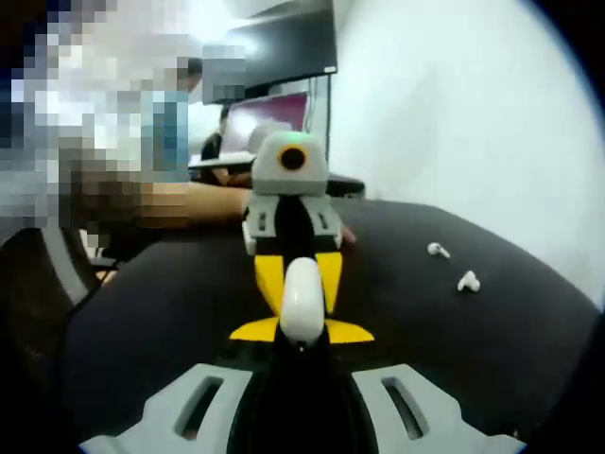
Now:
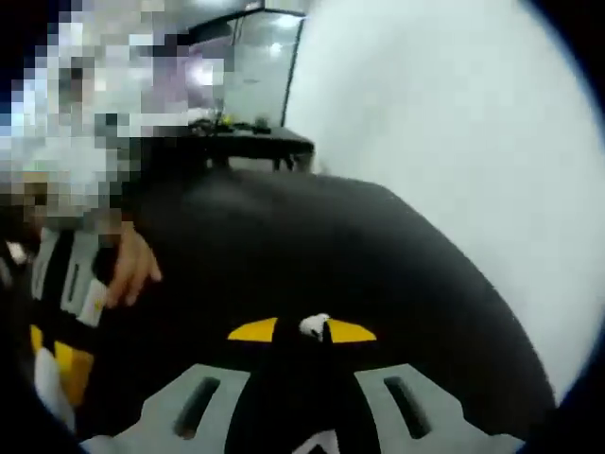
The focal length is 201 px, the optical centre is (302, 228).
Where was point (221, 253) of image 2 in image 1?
[368, 231]
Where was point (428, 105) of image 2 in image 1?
[454, 136]
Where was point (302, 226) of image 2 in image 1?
[400, 222]
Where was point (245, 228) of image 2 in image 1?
[369, 222]
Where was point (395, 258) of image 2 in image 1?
[456, 233]
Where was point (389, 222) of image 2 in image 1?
[445, 220]
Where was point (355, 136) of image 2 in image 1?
[403, 170]
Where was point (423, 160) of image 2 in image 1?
[458, 178]
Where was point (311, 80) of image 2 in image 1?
[351, 126]
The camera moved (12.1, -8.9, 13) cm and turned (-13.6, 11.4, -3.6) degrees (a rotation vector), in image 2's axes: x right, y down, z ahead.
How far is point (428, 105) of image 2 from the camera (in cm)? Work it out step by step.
Match in image 1: (454, 136)
Lens distortion: too large to triangulate
Depth by eye ≈ 32.2 cm
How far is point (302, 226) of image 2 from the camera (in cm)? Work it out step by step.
Match in image 1: (400, 222)
Lens distortion: too large to triangulate
Depth by eye ≈ 24.9 cm
